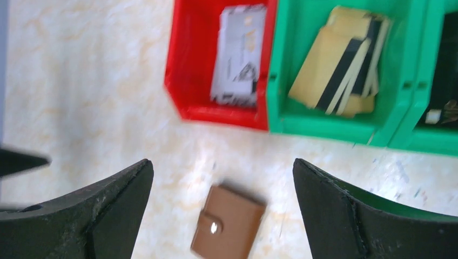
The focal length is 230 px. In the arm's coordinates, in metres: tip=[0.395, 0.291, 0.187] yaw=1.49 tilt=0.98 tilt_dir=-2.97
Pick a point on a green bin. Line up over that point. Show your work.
Green bin: pixel (281, 70)
Spot straight below the gripper: (270, 154)
Error right in the picture ≈ 0.025 m
Error up in the picture ≈ 0.085 m
Picture right, in the arm's axes = (cos(yaw), sin(yaw)) = (cos(1.49), sin(1.49)) = (0.081, 0.997)
Picture up, in the arm's axes = (-sin(yaw), cos(yaw)) = (-0.997, 0.081)
Move = error right * picture right + error up * picture up = 0.025 * (0.081, 0.997) + 0.085 * (-0.997, 0.081) = (-0.083, 0.032) m
Goal = tip + move = (0.395, 0.291) + (-0.083, 0.032) = (0.312, 0.323) m
Distance to move = sqrt((-0.083)^2 + 0.032^2) = 0.089 m
Lined up to begin with (within 0.02 m)? 0.089 >= 0.02, so no
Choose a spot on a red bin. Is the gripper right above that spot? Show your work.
Red bin: pixel (187, 70)
Spot straight below the gripper: (270, 154)
Error right in the picture ≈ -0.093 m
Error up in the picture ≈ 0.105 m
Picture right, in the arm's axes = (cos(yaw), sin(yaw)) = (cos(1.49), sin(1.49)) = (0.081, 0.997)
Picture up, in the arm's axes = (-sin(yaw), cos(yaw)) = (-0.997, 0.081)
Move = error right * picture right + error up * picture up = -0.093 * (0.081, 0.997) + 0.105 * (-0.997, 0.081) = (-0.112, -0.084) m
Goal = tip + move = (0.395, 0.291) + (-0.112, -0.084) = (0.283, 0.207) m
Distance to move = sqrt((-0.112)^2 + (-0.084)^2) = 0.140 m
Lined up (within 0.02 m)? 0.140 >= 0.02, so no
